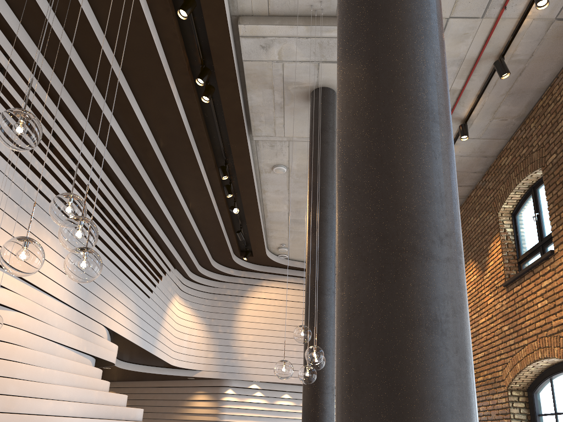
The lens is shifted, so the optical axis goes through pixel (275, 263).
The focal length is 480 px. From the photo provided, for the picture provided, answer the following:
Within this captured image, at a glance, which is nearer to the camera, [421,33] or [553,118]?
[421,33]

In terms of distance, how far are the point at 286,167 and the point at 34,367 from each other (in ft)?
18.3

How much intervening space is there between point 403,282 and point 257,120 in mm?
6809

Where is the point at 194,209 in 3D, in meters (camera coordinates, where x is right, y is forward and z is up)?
(-1.73, 10.28, 1.14)

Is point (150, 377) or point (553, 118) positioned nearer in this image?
point (553, 118)

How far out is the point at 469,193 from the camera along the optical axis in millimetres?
9820

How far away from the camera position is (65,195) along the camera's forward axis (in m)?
2.28

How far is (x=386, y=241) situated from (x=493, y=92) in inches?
266

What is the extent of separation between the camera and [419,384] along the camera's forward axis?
3.85 ft

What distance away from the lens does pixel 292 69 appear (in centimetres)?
654

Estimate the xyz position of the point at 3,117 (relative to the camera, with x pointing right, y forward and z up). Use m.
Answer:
(-1.06, 1.88, 0.57)

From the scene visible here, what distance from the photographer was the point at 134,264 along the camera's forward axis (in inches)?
368

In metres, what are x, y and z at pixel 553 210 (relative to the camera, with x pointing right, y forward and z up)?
(3.78, 6.61, 0.73)

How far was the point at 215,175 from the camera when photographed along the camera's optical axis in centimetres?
923

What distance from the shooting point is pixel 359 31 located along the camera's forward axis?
1607 mm

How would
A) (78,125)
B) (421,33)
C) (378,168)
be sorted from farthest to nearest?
(78,125) > (421,33) > (378,168)

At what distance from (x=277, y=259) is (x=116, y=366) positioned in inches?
202

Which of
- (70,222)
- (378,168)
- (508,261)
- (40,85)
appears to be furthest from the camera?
(508,261)

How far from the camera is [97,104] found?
649 cm

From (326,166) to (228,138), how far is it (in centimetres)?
232

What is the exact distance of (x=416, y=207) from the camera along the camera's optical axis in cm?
133

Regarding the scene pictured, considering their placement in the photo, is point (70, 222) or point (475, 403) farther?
point (70, 222)

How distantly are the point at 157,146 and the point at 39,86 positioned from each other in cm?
235
